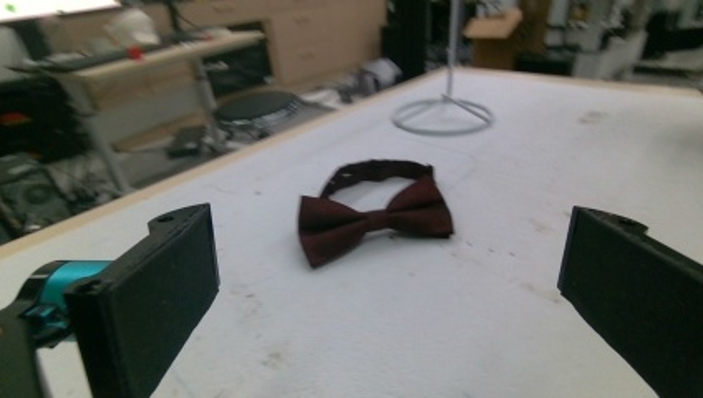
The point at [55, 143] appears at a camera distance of 2158 millimeters.
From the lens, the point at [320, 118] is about 611 millimeters away.
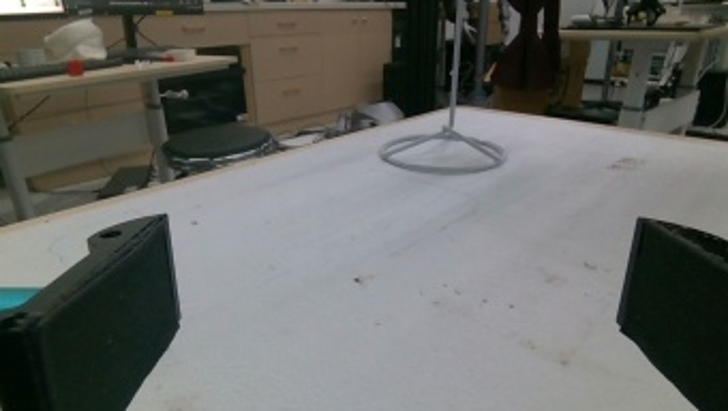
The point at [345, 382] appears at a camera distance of 207 millimeters.
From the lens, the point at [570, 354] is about 222 millimeters away.
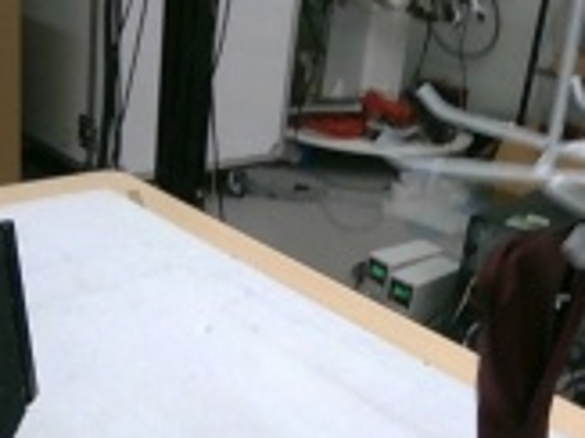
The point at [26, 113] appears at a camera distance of 2653 millimeters.
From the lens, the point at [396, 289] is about 1938 millimeters away.
